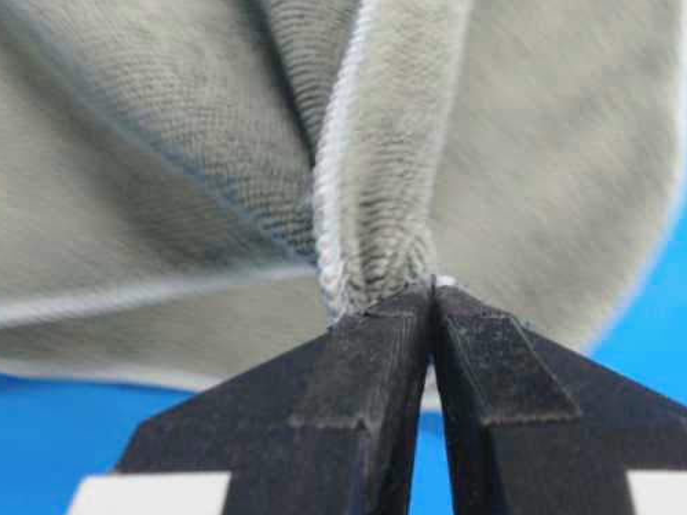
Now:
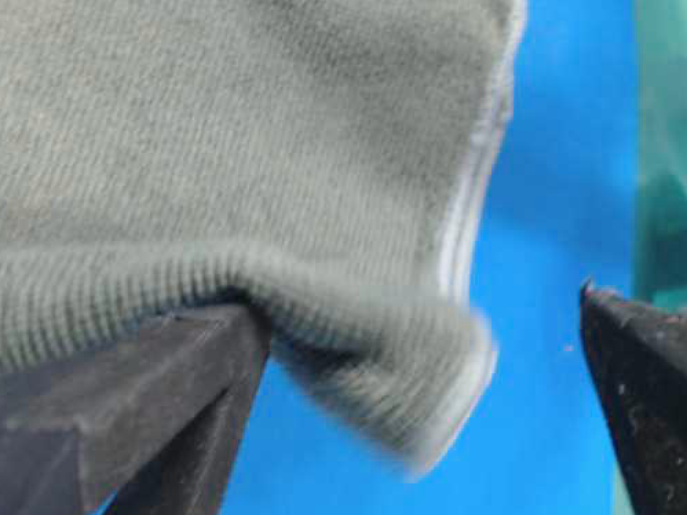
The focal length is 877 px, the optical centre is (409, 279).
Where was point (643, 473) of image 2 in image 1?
on the gripper
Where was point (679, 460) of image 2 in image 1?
on the gripper
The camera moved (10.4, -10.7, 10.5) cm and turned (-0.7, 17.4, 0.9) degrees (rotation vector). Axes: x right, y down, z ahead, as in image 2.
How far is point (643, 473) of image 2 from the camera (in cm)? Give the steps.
In image 1: it moves with the camera, so can't triangulate
Estimated depth ~ 13.0 cm
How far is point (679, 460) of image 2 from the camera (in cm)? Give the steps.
In image 1: it moves with the camera, so can't triangulate
Estimated depth ~ 12.5 cm
